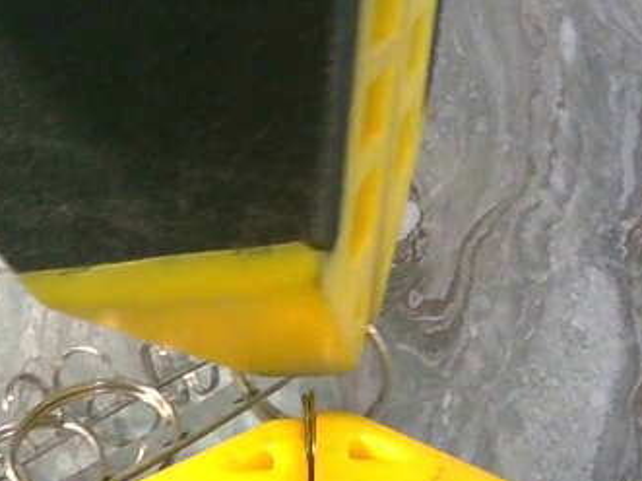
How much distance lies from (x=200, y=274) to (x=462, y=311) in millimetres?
267

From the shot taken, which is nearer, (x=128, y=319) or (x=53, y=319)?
(x=128, y=319)

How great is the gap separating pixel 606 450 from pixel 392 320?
12.2 centimetres

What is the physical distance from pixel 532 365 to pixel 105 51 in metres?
0.306

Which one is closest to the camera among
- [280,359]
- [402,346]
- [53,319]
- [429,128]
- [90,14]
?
[90,14]

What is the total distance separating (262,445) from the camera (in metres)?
0.086

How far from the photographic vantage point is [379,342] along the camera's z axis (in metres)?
0.291

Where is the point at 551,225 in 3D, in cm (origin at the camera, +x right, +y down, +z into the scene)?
(11.2, -0.8, 37.1)

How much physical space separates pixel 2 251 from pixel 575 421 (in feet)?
1.024

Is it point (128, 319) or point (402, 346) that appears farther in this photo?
point (402, 346)

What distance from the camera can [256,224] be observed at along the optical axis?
0.066 meters

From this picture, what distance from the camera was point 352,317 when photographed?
0.084 meters

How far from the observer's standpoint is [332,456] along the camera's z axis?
82 mm

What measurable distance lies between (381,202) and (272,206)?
2.6 cm

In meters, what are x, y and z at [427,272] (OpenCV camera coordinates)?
(0.045, 0.013, 0.323)

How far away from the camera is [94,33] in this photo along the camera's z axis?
61 mm

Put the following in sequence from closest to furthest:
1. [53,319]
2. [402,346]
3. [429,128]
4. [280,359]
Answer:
1. [280,359]
2. [53,319]
3. [402,346]
4. [429,128]

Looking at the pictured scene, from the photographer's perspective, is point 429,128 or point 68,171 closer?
point 68,171

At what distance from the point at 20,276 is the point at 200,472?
27mm

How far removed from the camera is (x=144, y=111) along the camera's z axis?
0.063 meters

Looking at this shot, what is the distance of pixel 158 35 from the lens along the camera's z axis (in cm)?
5.9

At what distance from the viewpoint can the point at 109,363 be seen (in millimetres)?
243

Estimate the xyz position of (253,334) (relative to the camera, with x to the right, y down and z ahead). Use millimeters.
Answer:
(-7, 10, 79)
